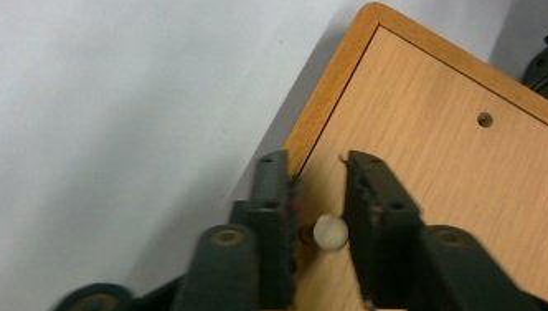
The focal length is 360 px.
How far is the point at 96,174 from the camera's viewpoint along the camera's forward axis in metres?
0.133

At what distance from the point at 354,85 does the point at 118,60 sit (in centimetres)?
9.1

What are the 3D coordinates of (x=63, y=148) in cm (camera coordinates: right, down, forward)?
(-7.8, -0.3, 13.4)

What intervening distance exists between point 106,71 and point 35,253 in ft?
0.234

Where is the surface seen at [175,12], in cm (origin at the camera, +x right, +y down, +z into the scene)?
(-3.9, -5.7, 14.6)

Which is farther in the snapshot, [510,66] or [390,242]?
[510,66]

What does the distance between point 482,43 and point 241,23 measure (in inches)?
4.17

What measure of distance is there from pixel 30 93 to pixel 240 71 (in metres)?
0.079

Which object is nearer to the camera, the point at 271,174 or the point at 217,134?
the point at 271,174

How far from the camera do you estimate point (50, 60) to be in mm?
139

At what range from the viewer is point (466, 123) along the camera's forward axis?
0.125 meters

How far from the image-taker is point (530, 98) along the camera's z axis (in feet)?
0.417

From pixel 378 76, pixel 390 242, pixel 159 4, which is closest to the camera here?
pixel 390 242

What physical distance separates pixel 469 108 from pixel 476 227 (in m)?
0.042

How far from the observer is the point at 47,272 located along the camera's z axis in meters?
0.126

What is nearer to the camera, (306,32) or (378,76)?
(378,76)

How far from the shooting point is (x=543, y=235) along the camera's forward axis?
121 millimetres

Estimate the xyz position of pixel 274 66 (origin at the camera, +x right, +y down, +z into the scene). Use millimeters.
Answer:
(0, -36, 146)

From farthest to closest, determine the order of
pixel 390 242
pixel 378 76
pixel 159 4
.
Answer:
pixel 159 4 > pixel 378 76 > pixel 390 242

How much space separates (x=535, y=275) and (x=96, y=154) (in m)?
0.163

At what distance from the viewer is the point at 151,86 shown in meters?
0.140

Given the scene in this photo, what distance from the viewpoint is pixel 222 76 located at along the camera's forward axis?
0.472 feet

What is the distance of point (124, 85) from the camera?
0.458ft
